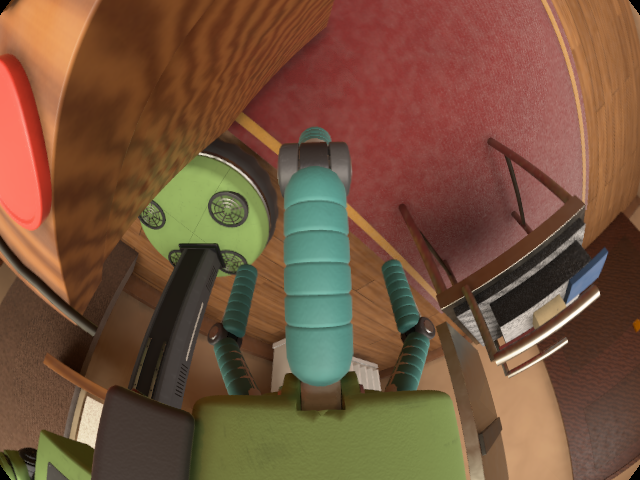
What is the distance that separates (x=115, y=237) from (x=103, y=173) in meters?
0.20

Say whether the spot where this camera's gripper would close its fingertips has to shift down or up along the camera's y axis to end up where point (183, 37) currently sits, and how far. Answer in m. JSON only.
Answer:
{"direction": "up", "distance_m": 0.113}

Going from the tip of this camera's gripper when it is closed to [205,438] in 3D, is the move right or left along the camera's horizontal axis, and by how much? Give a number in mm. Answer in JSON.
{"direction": "left", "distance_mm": 23}

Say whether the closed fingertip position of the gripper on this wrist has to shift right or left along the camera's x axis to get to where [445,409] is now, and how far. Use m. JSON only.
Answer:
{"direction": "right", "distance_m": 0.030}

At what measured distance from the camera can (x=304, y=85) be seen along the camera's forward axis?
2.124ft

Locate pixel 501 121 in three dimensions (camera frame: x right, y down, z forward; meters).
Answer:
(0.746, -0.487, 0.679)

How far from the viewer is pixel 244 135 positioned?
752 millimetres

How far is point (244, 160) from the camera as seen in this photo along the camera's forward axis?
2.385ft

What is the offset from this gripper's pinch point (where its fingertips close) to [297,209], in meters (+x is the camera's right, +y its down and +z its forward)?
(-0.003, -0.004, -0.087)

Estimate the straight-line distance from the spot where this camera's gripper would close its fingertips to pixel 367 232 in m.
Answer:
0.94

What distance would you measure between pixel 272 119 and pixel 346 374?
2.701ft

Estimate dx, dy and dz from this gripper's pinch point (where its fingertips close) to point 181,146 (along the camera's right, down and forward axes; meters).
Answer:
(-0.222, -0.149, 0.181)

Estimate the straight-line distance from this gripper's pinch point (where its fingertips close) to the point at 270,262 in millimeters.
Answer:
1114

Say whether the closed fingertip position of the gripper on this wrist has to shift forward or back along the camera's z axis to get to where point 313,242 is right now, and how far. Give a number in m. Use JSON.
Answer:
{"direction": "back", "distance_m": 0.090}

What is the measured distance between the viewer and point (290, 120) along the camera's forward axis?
0.73 meters

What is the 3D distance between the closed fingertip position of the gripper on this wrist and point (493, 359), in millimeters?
536

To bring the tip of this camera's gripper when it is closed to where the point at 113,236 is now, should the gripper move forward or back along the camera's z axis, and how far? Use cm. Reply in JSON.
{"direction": "forward", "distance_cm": 9.8}

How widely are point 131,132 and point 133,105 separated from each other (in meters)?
0.03

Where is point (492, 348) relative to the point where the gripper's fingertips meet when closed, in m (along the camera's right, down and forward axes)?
(0.395, 0.250, 0.265)

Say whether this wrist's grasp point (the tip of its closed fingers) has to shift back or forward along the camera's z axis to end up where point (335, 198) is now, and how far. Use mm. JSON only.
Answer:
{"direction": "back", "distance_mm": 86}
